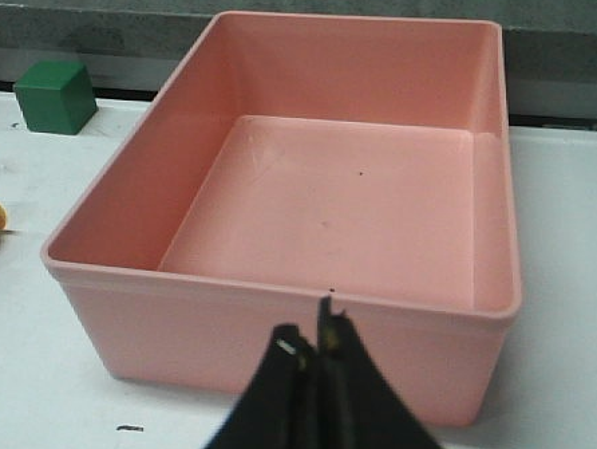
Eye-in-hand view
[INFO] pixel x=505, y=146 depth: 0.40 m
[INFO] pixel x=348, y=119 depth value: 0.60 m
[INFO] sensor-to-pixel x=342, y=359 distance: 0.10 m
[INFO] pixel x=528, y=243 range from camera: 0.48 m
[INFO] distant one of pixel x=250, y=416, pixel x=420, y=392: pixel x=420, y=392
